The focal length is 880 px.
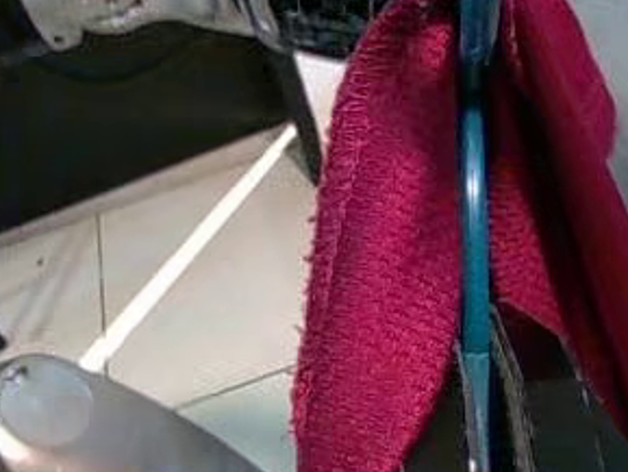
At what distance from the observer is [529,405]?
0.077 m

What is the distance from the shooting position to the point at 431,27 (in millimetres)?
114

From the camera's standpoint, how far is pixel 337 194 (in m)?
0.107

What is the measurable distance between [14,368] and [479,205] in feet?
1.494

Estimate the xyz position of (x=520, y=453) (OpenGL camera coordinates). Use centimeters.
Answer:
(1.8, -1.8, -7.3)

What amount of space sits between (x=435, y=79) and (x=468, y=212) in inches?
0.79

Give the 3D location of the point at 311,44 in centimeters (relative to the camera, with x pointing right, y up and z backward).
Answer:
(0.0, 8.1, -36.9)

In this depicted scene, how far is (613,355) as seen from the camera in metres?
0.119

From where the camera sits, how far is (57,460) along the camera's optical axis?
47.3cm

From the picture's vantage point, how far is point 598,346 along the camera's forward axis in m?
0.117

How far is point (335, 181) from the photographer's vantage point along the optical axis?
10.9cm

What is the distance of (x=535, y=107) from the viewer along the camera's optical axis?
0.364 feet

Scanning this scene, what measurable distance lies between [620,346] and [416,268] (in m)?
0.042

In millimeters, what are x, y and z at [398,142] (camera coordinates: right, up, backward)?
(10, 11, -100)

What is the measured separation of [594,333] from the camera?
0.120 metres
